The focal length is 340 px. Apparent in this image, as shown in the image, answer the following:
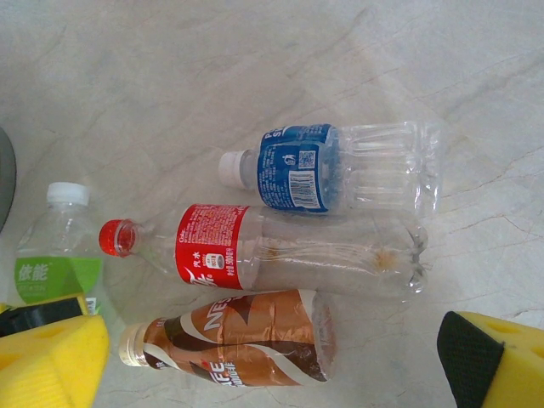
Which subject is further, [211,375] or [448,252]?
[448,252]

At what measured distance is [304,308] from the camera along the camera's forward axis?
0.206 metres

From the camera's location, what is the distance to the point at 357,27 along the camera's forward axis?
30.2cm

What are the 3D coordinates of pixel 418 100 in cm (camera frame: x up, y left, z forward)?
(8.6, -12.4, 27.3)

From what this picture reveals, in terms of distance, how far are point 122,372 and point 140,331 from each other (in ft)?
0.196

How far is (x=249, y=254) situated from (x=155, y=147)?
170 mm

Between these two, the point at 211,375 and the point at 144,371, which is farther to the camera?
the point at 144,371

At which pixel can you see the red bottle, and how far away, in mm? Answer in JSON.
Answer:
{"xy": [256, 255], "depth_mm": 225}

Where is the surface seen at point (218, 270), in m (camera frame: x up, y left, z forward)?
(-0.044, 0.034, 0.225)

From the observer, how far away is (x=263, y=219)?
0.768ft

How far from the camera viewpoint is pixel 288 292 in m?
0.223

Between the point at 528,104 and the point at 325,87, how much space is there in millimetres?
156

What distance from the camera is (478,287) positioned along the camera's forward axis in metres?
0.233

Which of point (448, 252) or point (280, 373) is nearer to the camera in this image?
point (280, 373)

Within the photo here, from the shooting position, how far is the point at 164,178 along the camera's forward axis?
318 millimetres

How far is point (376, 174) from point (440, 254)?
3.35 inches

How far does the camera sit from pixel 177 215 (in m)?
0.264

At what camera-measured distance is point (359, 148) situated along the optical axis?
0.215m

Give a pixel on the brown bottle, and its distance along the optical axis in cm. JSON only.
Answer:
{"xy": [235, 344], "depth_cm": 20.9}
